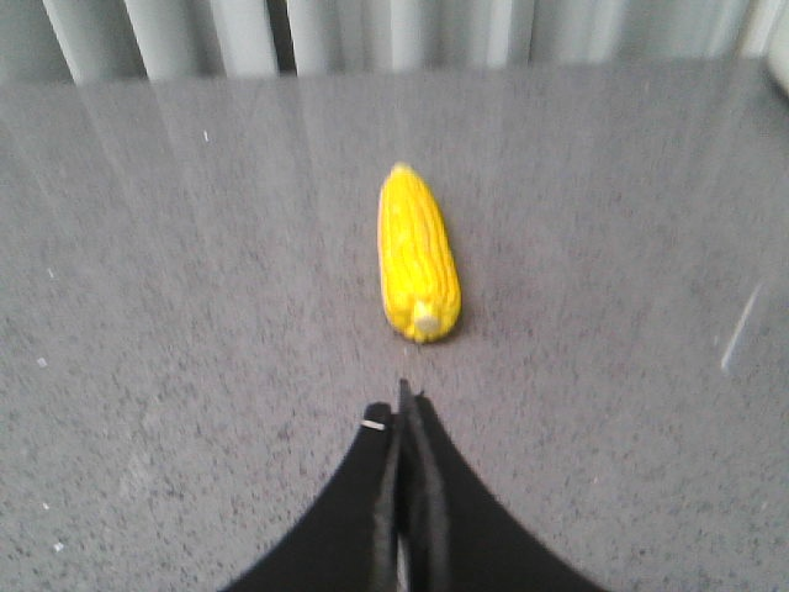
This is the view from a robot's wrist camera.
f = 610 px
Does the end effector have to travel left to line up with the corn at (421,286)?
no
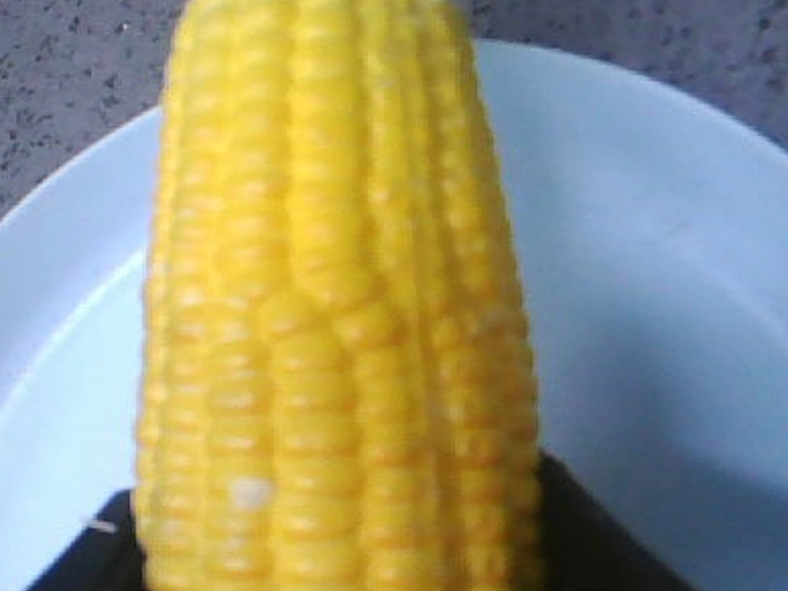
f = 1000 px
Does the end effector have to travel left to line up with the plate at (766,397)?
no
